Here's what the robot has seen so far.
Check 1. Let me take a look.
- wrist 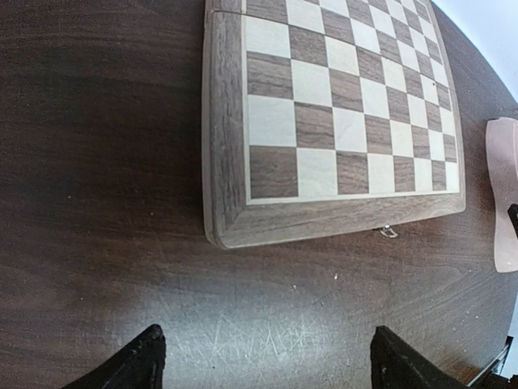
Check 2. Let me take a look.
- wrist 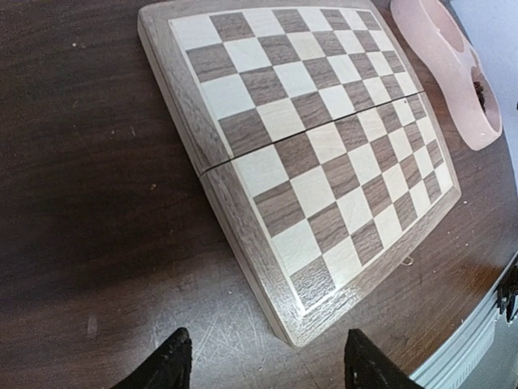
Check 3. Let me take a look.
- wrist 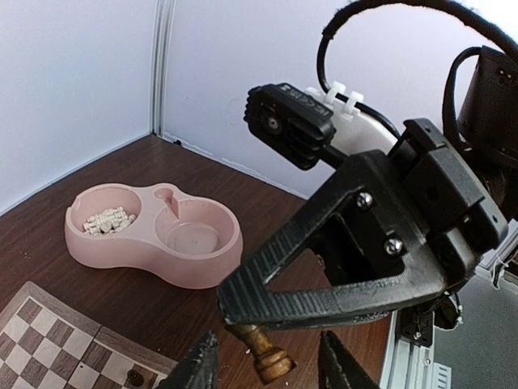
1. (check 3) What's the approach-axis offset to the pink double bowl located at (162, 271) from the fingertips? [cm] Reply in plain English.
The pink double bowl located at (162, 271): 22.7 centimetres.
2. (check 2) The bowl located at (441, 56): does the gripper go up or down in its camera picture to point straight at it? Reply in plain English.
It's up.
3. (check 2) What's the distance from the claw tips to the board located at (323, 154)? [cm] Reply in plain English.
My estimate: 14.9 centimetres.
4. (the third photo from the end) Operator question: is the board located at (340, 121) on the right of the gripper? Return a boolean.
true
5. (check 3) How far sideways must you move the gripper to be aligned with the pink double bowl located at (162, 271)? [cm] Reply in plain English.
Looks like 15.3 centimetres to the left.
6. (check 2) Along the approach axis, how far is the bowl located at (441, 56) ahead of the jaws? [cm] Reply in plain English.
Approx. 32.2 centimetres.
